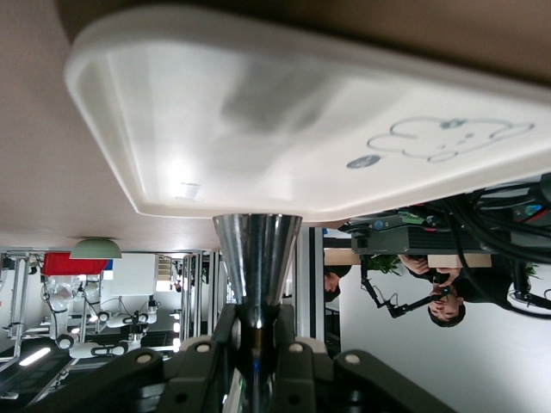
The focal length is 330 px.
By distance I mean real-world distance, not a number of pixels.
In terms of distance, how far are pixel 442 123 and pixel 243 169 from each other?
0.398 feet

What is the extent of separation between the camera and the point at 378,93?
4.65 inches

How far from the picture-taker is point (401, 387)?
0.096m

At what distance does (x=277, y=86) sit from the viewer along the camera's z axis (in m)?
0.113

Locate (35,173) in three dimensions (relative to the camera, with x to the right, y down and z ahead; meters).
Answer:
(-0.172, -0.026, 0.235)

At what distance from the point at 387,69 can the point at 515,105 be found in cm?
6.4

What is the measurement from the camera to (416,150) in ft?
0.592

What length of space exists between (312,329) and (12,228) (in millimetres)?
591

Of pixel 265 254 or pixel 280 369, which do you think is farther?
pixel 265 254

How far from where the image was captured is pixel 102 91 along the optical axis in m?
0.108

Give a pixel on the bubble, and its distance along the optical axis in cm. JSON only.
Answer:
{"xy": [365, 162], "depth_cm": 20.3}

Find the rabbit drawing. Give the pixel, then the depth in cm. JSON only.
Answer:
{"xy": [442, 138], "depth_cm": 16.4}

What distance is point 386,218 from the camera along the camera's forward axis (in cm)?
47.2

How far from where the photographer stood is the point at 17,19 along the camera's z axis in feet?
0.283

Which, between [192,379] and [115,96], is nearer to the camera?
[192,379]

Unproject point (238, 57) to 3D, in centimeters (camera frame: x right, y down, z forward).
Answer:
(-1.1, -4.3, 9.4)

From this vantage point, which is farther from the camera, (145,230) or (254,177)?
(145,230)

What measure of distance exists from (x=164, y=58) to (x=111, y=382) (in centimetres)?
9.6

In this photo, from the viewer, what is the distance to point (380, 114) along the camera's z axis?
13.6 centimetres
